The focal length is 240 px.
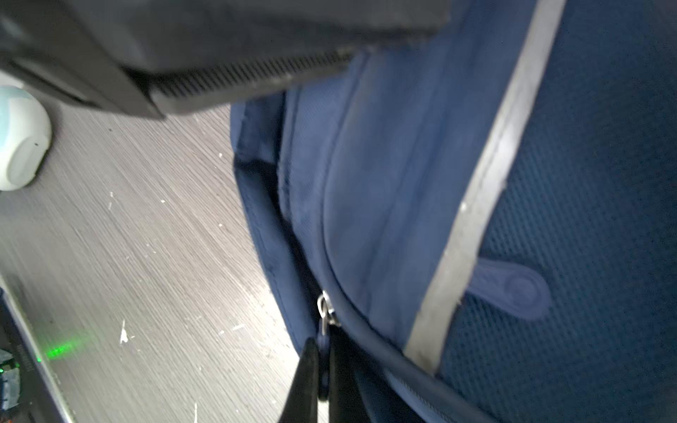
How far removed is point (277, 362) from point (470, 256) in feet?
0.574

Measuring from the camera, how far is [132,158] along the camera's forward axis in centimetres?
24.1

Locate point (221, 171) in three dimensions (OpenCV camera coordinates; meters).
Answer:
(-0.097, -0.034, 0.211)

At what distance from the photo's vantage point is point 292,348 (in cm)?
18.2

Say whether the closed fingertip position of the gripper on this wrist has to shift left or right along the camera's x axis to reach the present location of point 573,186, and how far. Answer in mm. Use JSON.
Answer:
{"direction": "right", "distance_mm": 58}

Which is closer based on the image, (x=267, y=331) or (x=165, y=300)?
(x=267, y=331)

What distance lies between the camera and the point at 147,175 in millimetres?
234

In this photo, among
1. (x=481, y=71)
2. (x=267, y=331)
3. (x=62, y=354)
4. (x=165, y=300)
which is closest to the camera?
(x=481, y=71)

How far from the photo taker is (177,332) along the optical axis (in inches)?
8.34

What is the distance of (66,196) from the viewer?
0.263m

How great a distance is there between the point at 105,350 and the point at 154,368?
2.50 inches

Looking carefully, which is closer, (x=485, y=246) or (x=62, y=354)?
(x=485, y=246)

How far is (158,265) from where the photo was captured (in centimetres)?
22.2

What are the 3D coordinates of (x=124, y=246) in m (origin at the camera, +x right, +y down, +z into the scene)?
(-0.204, 0.032, 0.235)

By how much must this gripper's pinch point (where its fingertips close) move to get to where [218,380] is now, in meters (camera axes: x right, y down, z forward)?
(-0.093, 0.080, 0.102)

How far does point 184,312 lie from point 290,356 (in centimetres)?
10.6

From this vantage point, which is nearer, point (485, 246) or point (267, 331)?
point (485, 246)

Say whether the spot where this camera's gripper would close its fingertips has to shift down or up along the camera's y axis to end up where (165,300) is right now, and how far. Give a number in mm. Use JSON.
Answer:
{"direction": "down", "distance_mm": 25}

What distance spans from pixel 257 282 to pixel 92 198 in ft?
0.697

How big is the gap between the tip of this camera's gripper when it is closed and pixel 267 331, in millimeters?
113

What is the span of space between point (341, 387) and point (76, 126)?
377 millimetres

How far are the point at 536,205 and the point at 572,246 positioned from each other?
0.012m

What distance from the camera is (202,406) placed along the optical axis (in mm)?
200

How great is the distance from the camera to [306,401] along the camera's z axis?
0.206 feet

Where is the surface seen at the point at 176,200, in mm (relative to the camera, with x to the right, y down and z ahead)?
(-143, -11, 222)

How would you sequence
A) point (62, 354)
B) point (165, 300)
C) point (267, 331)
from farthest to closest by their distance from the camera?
point (62, 354), point (165, 300), point (267, 331)

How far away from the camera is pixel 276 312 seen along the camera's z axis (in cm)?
18.8
